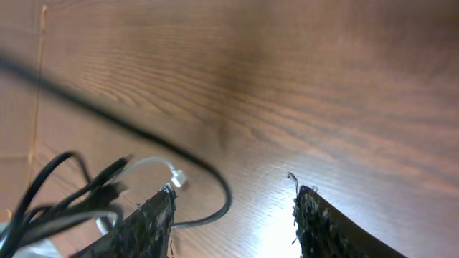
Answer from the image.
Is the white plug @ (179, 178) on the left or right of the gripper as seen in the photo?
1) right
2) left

2

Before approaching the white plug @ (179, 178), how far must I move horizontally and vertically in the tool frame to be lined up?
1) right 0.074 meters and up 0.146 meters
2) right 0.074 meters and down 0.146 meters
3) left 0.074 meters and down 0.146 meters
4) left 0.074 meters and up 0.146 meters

3

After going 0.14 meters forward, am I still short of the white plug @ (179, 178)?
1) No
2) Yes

2

